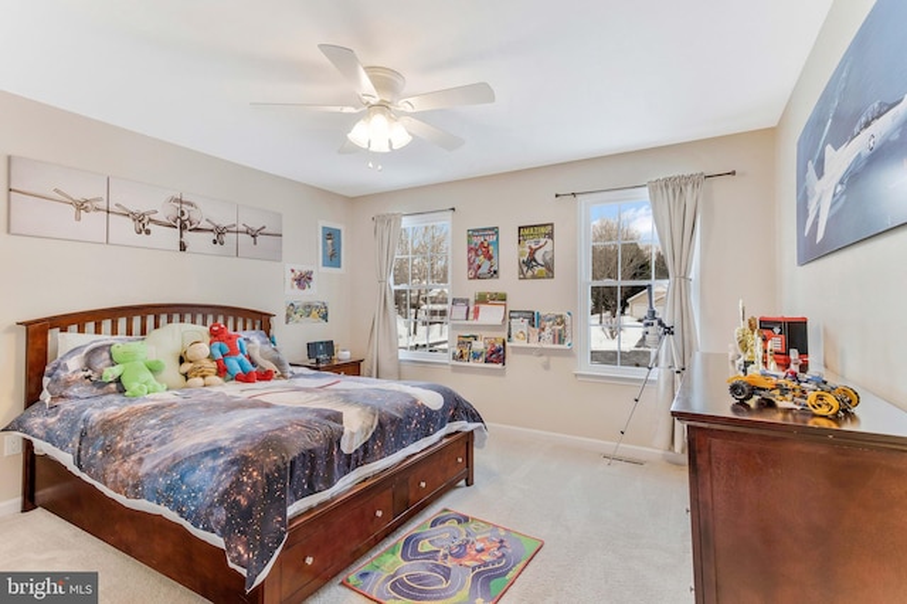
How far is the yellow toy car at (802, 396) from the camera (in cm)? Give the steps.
Opposite edges: (727, 380), (860, 403)
Actual size ≈ 36.0 cm
Size in pixels = √((860 − 727)² + (403 − 380)²) = 135 px
Focal length ≈ 420 px
Distance = focal length × actual size / size in pixels = 420 × 36.0 / 135 = 112.0 cm
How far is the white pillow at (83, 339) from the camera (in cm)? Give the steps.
Opposite edges: (56, 356), (113, 335)
Actual size ≈ 37.7 cm
Size in pixels = √((113 − 56)² + (356 − 335)²) = 61 px
Distance = focal length × actual size / size in pixels = 420 × 37.7 / 61 = 259.6 cm
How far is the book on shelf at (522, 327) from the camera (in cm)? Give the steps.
Opposite edges: (522, 310), (522, 345)
Actual size ≈ 33.1 cm
Size in pixels = 345 − 310 = 35 px
Distance = focal length × actual size / size in pixels = 420 × 33.1 / 35 = 397.2 cm
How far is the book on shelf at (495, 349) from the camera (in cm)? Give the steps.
Opposite edges: (495, 337), (495, 364)
Actual size ≈ 27.2 cm
Size in pixels = 364 − 337 = 27 px
Distance = focal length × actual size / size in pixels = 420 × 27.2 / 27 = 423.1 cm
